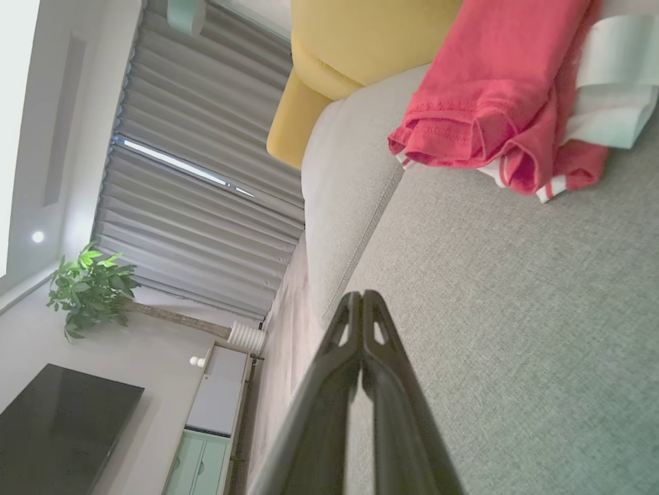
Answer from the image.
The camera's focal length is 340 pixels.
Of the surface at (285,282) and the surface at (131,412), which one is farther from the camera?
The surface at (285,282).
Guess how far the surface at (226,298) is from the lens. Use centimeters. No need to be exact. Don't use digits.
Four hundred eleven centimetres.
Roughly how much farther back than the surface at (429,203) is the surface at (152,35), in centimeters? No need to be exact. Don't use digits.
Two hundred ninety-two centimetres.
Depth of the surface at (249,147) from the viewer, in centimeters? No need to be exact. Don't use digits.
Three hundred fifty-seven centimetres.
